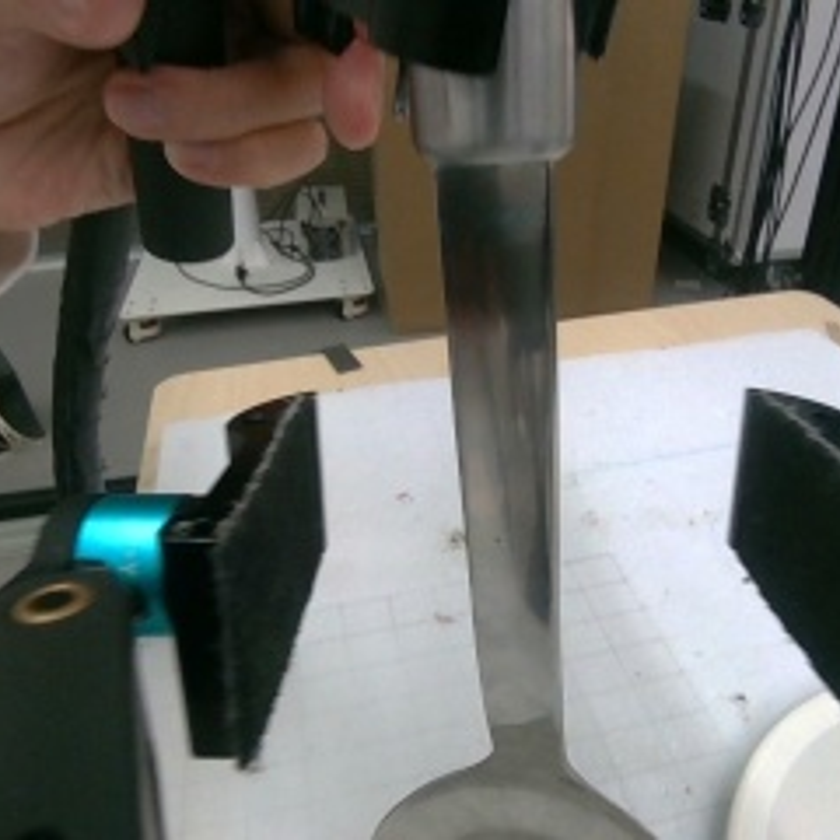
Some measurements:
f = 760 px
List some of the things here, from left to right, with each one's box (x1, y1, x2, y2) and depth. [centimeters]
white wheeled cart: [122, 186, 374, 343]; 223.2 cm
cardboard box: [374, 0, 693, 332]; 189.0 cm

